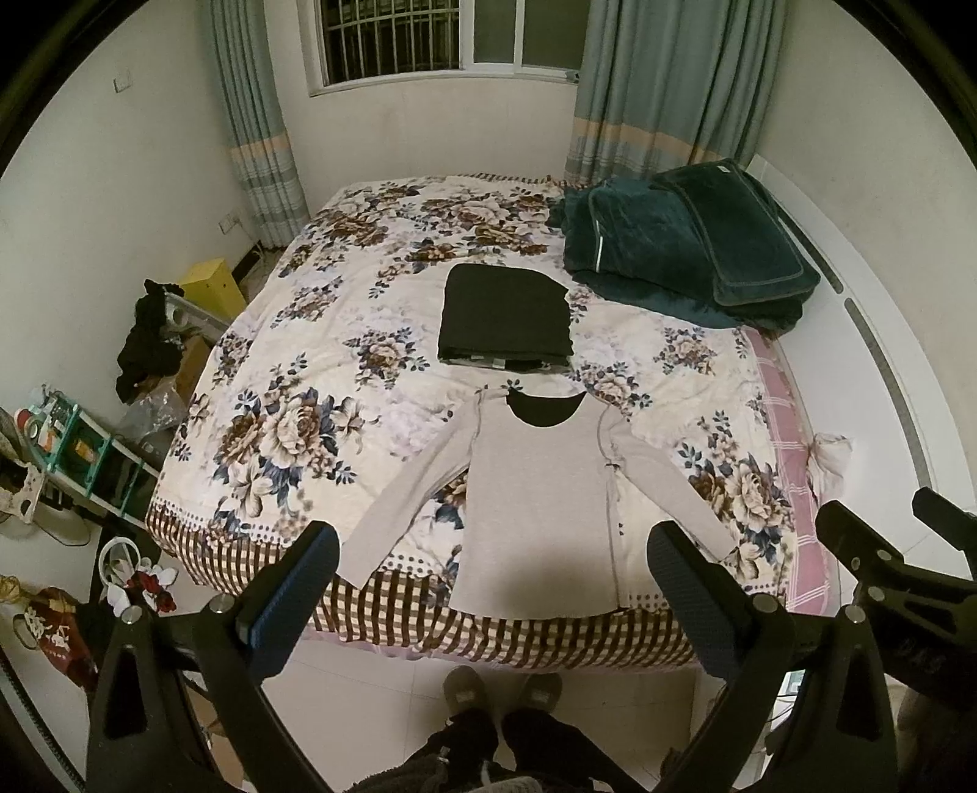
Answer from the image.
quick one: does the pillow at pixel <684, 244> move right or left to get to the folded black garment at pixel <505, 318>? left
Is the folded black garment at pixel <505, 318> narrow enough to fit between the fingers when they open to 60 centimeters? Yes.
